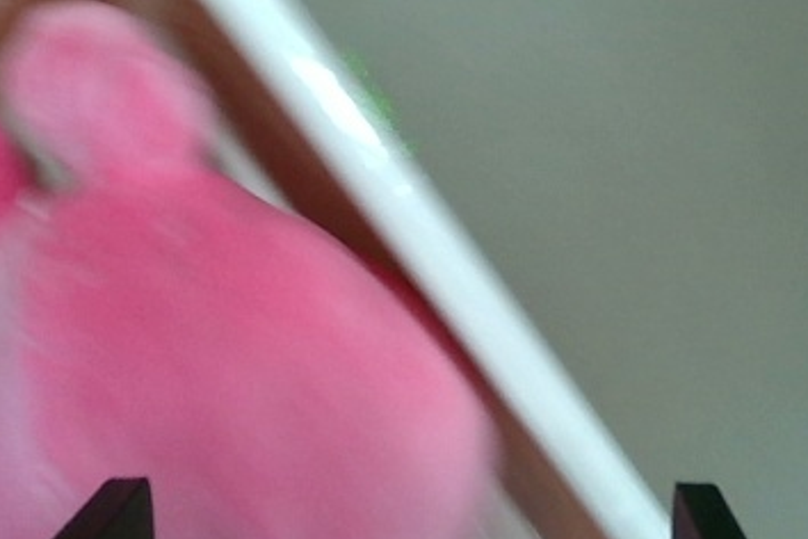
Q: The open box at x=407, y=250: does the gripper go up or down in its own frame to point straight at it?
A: up
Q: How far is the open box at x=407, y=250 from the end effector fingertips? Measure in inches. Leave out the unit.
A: 2.6
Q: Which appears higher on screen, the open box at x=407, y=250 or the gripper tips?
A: the open box at x=407, y=250
